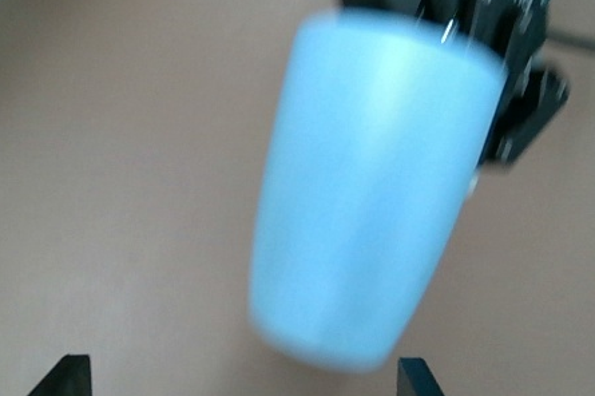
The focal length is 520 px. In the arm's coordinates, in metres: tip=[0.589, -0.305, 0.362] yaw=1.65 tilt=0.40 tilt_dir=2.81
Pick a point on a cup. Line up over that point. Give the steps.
Cup: at (369, 206)
Spot straight below the gripper: (211, 333)
Offset right in the picture ≈ 0.042 m
Offset up in the picture ≈ 0.051 m
Picture right, in the arm's axes = (cos(yaw), sin(yaw)) = (cos(1.65), sin(1.65)) = (-0.079, 0.997)
Picture up, in the arm's axes = (-sin(yaw), cos(yaw)) = (-0.997, -0.079)
Move = offset right * picture right + offset up * picture up = 0.042 * (-0.079, 0.997) + 0.051 * (-0.997, -0.079) = (-0.054, 0.038) m
New position = tip + move = (0.589, -0.305) + (-0.054, 0.038) = (0.535, -0.267) m
Distance to move = sqrt((-0.054)^2 + 0.038^2) = 0.066 m
Lined up before the move (within 0.02 m)? 0.066 >= 0.02, so no
